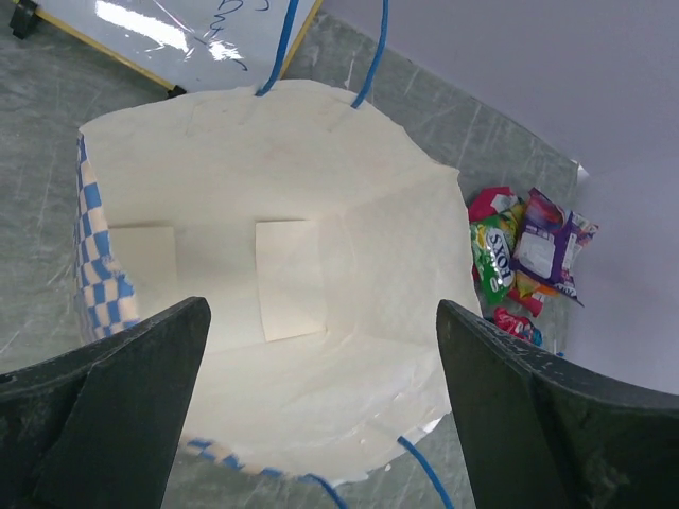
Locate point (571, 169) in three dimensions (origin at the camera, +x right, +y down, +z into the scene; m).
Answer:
(0.511, -0.194, 0.904)

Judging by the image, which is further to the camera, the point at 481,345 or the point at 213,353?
the point at 213,353

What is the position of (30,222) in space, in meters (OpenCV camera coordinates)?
(-0.304, -0.035, 0.405)

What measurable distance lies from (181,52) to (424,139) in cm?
39.4

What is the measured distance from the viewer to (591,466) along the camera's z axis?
64mm

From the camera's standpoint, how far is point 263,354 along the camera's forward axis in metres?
0.513

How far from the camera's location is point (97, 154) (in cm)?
23.2

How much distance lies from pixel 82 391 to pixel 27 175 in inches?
16.99

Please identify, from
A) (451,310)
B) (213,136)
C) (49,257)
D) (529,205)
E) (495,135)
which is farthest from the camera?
(495,135)

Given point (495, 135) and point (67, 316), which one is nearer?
point (67, 316)

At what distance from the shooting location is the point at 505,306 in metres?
0.753

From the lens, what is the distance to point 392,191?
1.287ft

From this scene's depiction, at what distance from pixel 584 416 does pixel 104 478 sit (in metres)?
0.093

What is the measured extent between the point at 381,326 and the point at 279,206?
0.183m

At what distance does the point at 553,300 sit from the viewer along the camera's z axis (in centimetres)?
83.3

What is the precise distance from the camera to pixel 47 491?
0.230ft

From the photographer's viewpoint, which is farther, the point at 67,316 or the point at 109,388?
the point at 67,316

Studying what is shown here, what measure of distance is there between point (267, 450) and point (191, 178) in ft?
0.767

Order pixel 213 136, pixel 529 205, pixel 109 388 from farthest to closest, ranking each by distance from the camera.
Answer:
pixel 529 205 → pixel 213 136 → pixel 109 388

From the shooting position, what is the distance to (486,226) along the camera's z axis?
66.3 centimetres

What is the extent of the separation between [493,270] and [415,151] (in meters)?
0.414

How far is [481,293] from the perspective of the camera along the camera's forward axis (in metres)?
0.722

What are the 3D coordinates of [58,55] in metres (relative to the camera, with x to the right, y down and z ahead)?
(-0.291, -0.210, 0.427)
